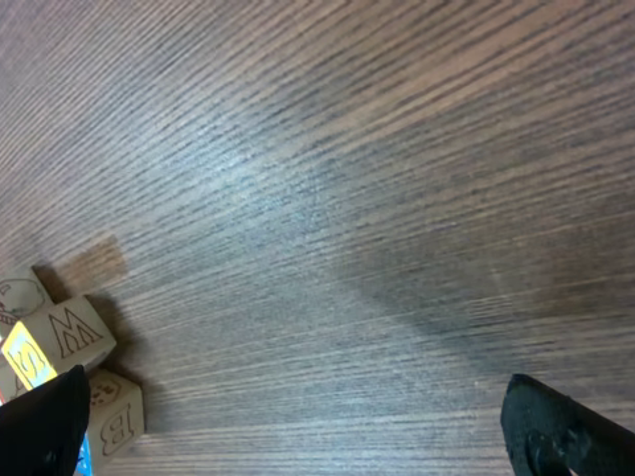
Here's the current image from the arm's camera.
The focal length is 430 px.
**Who's farther from the camera here, the spot at <623, 39> or the spot at <400, 93>?**
The spot at <400, 93>

**Is the distance from the camera to the spot at <584, 286> smaller than the distance from the camera to the spot at <68, 206>?**
Yes

**Please compute the straight-line distance between the spot at <557, 189> and the spot at <584, 286>. Answer in inches.**
1.0 inches

**Give me the depth of the spot at <529, 169>. Answer in inches.**
4.1 inches

**Checking: how far is the spot at <557, 189> from my camera right now? Answer in inches.**
4.1 inches

